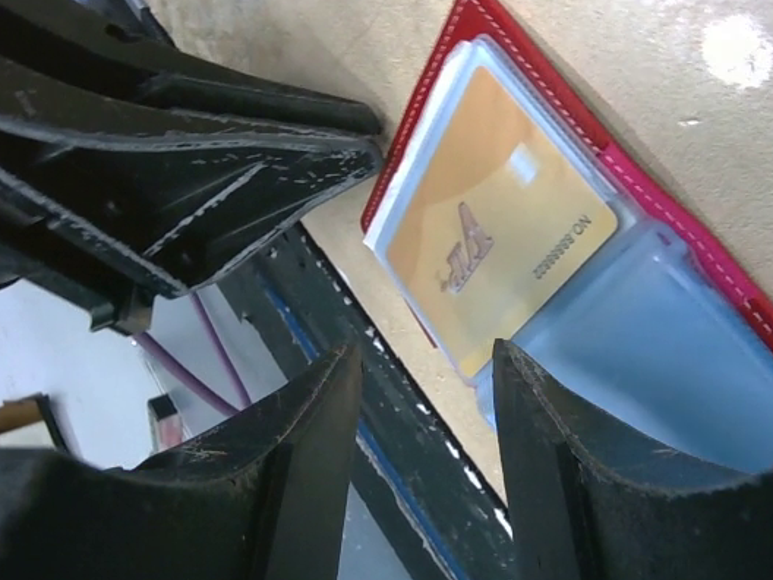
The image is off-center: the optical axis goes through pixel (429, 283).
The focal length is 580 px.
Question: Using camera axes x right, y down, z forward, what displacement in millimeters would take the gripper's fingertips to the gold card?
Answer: (21, -35, 5)

